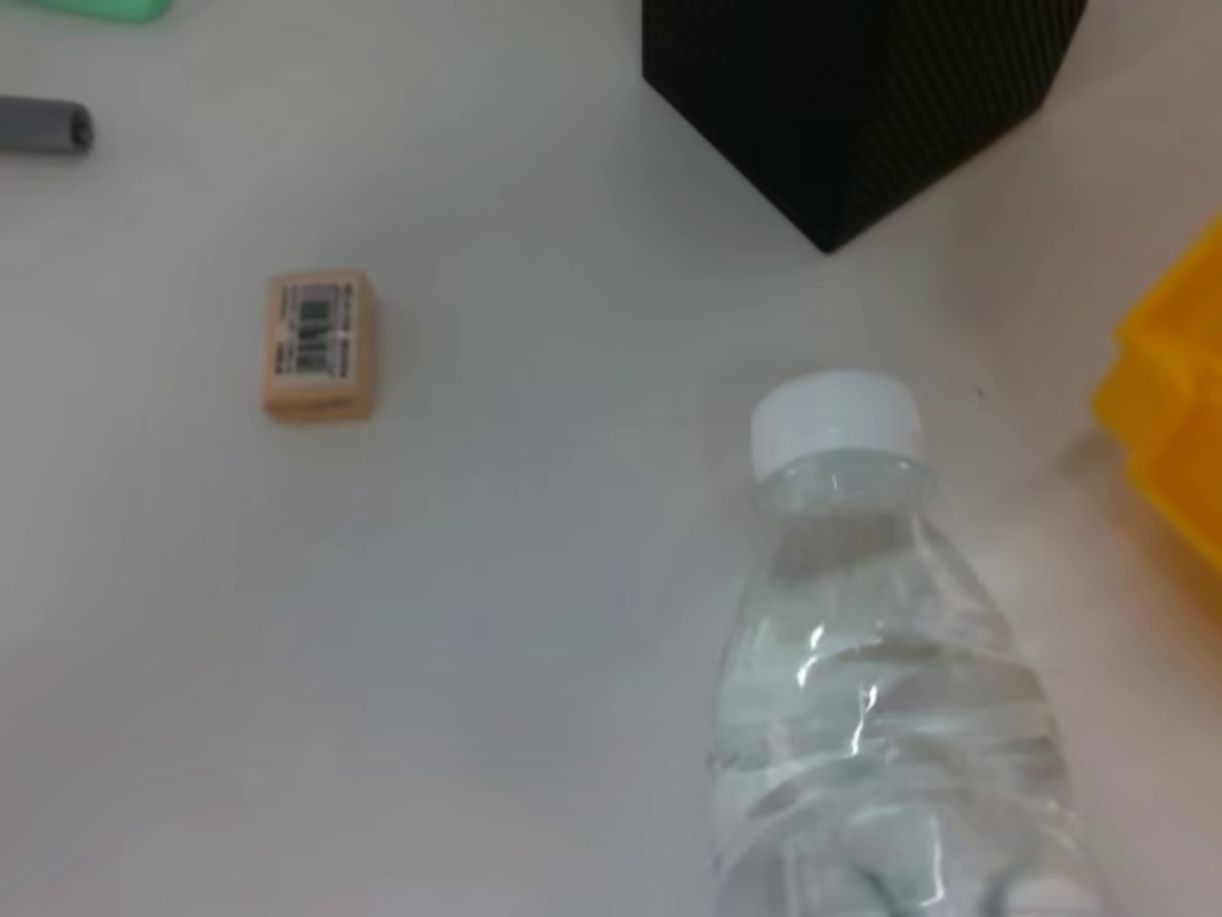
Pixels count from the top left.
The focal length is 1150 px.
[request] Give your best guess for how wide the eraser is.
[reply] Something like 0.9 in.
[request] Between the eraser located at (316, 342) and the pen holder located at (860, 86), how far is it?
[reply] That's roughly 4.9 in.
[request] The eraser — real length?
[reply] around 1.3 in
